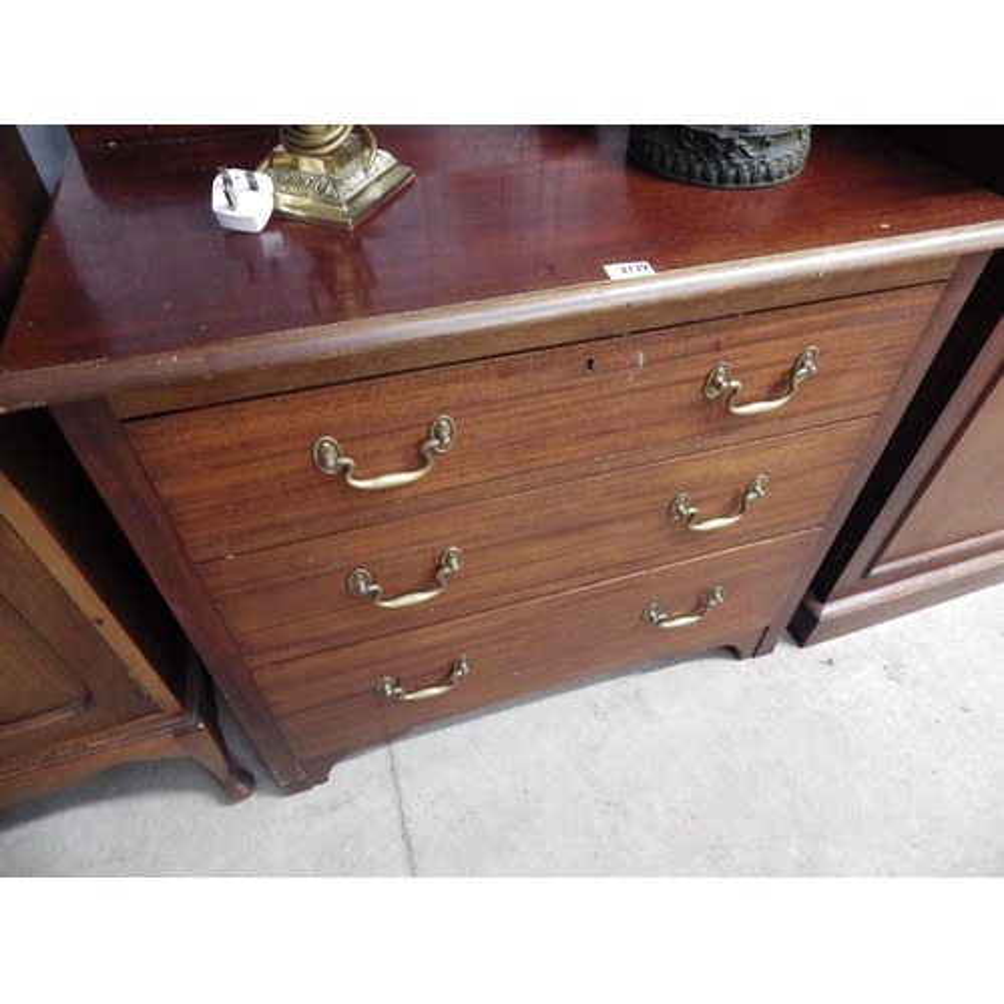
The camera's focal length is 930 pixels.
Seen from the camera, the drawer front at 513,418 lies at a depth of 0.86m.
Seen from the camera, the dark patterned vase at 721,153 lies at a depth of 0.90m.
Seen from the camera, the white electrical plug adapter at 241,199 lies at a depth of 0.82m.
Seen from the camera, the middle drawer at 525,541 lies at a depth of 1.00m.
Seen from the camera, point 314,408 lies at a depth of 0.80m.
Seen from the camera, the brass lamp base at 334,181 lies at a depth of 0.84m.
